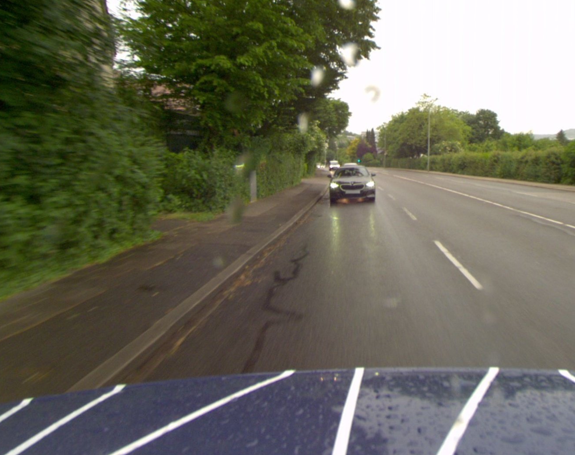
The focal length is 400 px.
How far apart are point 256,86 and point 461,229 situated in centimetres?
743

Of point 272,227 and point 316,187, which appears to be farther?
point 316,187

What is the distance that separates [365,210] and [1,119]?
416 inches

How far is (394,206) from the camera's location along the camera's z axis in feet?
48.0

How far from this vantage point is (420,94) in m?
64.4

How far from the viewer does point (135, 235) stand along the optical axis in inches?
308

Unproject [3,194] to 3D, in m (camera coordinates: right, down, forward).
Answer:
(-2.94, -0.40, 4.87)

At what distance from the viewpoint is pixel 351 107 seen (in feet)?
156

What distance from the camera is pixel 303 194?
1992 centimetres

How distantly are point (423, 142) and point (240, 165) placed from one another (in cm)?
5575

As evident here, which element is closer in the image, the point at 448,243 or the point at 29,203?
the point at 29,203

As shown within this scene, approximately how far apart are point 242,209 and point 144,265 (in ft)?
23.3

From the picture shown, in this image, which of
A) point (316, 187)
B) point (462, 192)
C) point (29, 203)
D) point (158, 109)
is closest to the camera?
point (29, 203)

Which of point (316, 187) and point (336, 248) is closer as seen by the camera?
point (336, 248)

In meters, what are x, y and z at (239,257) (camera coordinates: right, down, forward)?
(-0.75, 0.48, 7.33)

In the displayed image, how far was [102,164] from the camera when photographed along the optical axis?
6.15 m

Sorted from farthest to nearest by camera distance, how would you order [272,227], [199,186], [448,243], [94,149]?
[199,186], [272,227], [448,243], [94,149]

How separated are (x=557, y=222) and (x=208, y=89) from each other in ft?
35.0

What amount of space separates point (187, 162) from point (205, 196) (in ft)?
3.63

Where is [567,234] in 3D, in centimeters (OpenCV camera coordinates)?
(610, 22, 782)

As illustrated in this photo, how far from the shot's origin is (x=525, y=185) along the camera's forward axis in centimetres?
2410

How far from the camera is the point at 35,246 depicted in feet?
17.2

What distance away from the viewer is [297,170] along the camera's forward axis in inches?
1014
